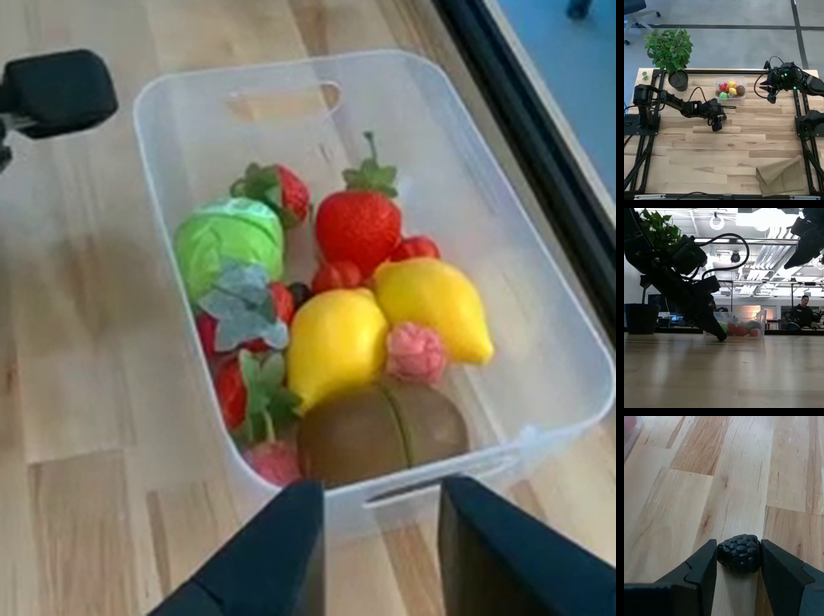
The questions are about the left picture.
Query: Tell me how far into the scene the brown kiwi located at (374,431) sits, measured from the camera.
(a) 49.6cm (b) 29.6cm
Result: b
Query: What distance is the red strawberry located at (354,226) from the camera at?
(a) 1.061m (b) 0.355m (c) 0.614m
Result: b
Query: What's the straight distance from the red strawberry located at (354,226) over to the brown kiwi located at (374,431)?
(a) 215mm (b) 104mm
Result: b
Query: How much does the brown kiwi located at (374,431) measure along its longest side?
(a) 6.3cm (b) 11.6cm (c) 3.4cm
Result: a
